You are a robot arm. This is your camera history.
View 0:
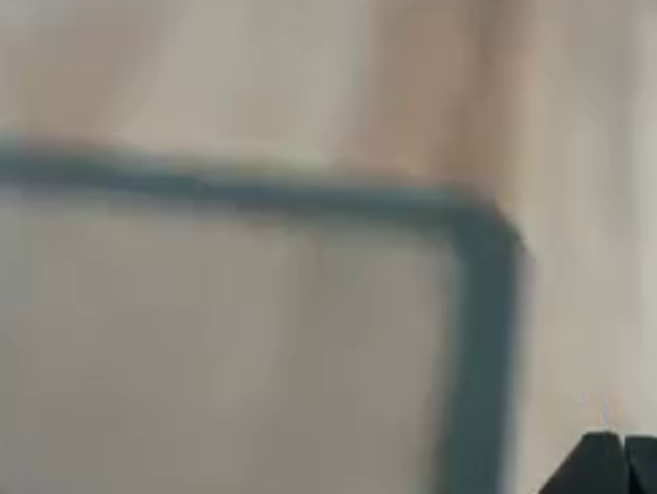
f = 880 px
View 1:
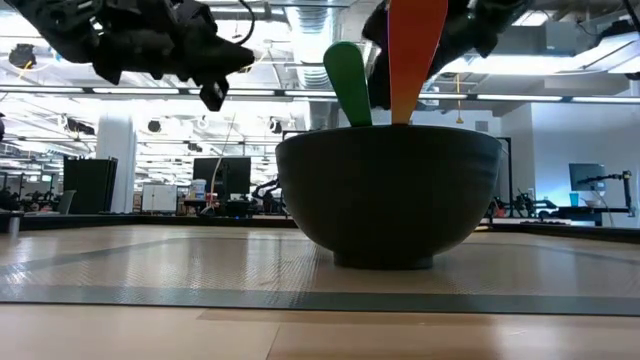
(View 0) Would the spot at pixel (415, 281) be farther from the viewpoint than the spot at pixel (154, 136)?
No.
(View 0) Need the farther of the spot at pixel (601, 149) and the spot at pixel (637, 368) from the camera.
spot at pixel (601, 149)
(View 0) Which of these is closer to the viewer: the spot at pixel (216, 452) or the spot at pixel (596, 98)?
spot at pixel (216, 452)
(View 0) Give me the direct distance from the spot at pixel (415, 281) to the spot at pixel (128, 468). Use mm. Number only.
121
